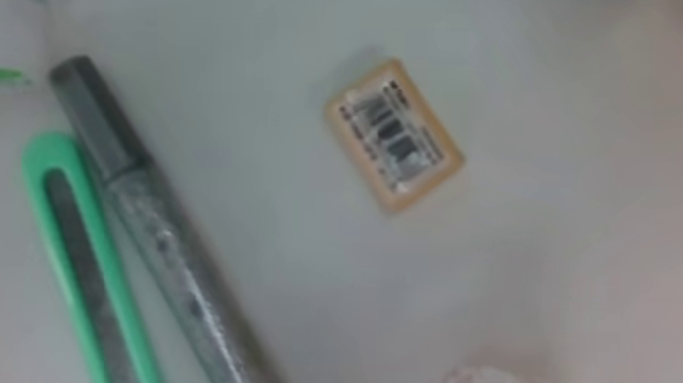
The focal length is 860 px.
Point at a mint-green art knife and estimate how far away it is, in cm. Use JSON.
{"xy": [110, 331], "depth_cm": 21.0}
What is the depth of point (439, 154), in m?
0.212
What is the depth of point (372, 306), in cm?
21.2
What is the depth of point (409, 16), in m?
0.227
